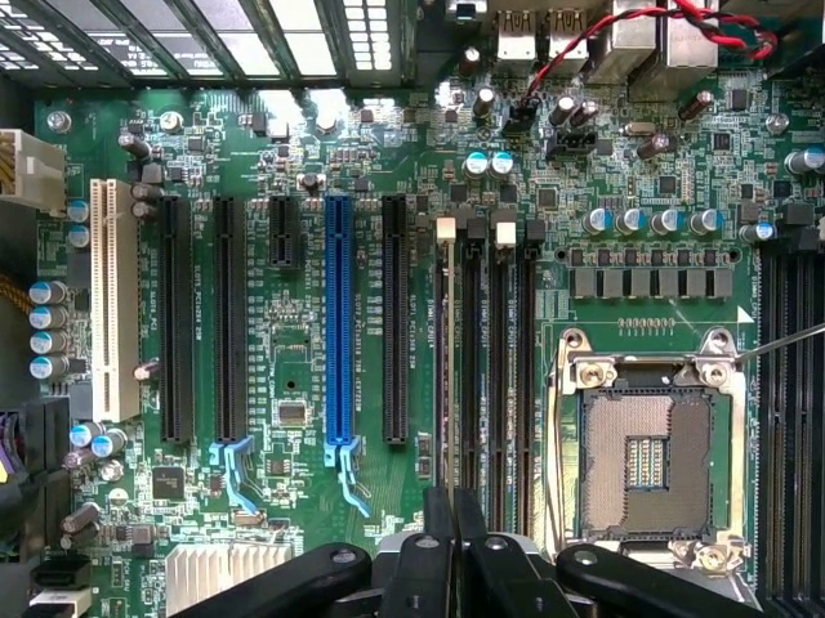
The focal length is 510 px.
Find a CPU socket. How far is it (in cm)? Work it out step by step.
Position in the image: (641, 456)
Opposite edges: (545, 453), (743, 451)
Apparent size = √((743 - 545)² + (453 - 451)²) = 198 px
Actual size ≈ 7.8 cm
Depth = focal length · actual size / apparent size = 510 · 7.8 / 198 = 20.1 cm
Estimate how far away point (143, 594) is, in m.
0.20
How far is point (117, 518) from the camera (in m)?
0.19
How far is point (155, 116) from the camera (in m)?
0.19
